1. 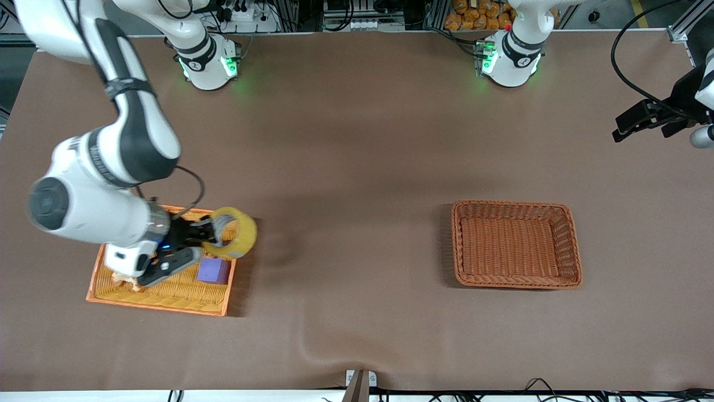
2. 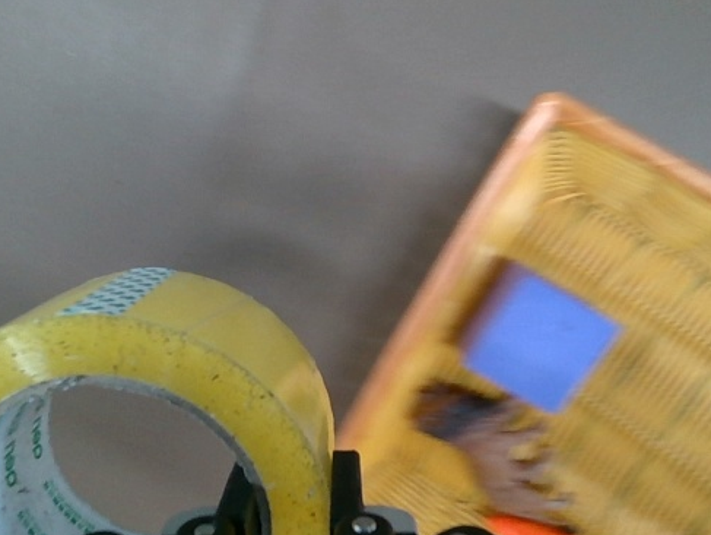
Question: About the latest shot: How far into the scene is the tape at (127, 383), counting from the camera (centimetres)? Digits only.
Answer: 11.9

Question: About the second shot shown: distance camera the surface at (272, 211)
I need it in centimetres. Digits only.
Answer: 39.9

